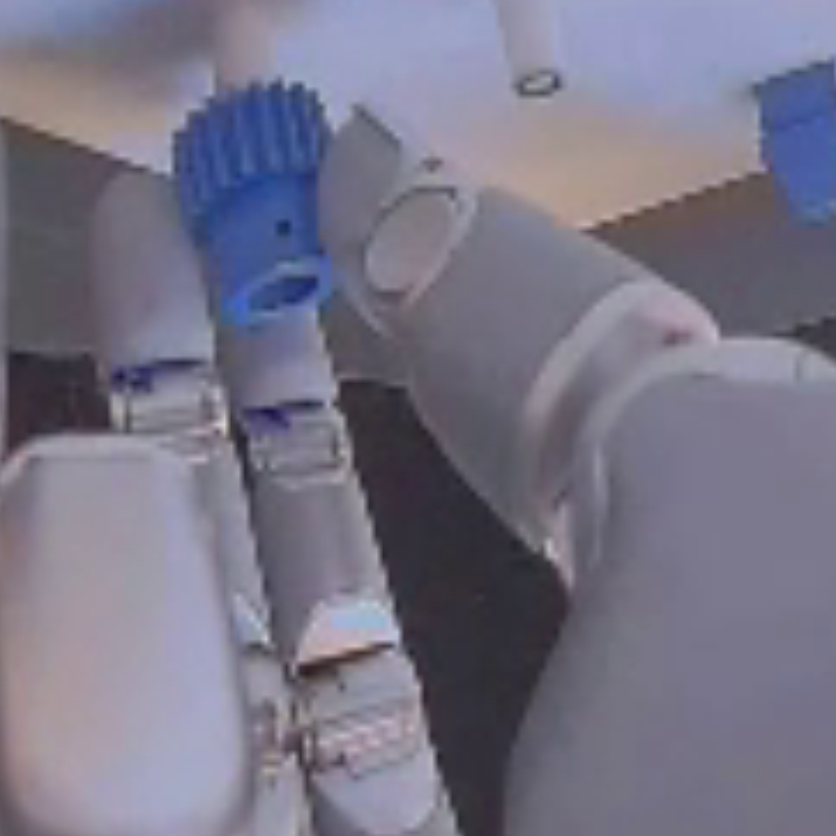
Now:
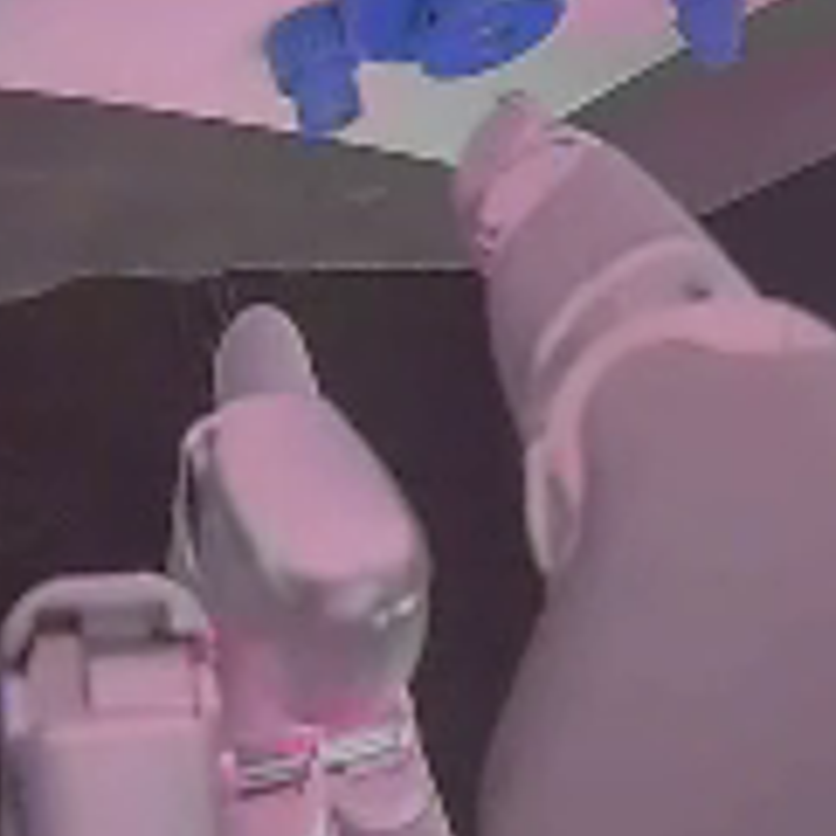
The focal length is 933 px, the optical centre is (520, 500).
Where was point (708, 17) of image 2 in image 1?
[803, 143]
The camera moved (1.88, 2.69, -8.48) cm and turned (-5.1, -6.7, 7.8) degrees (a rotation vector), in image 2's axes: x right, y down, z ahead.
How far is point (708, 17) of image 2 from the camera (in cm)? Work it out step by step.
Same point in image 1: (803, 143)
Lens distortion: too large to triangulate
Depth by eye ≈ 25.9 cm
